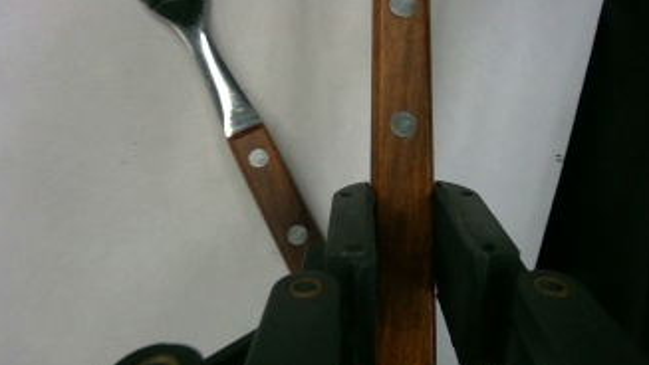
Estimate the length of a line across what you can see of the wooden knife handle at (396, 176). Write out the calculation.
Real size: about 1.3 cm
Endpoints: (372, 176), (433, 176)
Apparent size = 433 - 372 = 61 px
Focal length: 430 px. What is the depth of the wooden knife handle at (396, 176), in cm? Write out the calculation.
Depth = focal length * real size / apparent size = 430 * 1.3 / 61 = 9.2 cm
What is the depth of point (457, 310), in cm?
7.6
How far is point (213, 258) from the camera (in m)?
0.14
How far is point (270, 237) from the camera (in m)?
0.14
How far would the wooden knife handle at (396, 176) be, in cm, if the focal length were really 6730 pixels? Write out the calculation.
Depth = focal length * real size / apparent size = 6730 * 1.3 / 61 = 143.4 cm
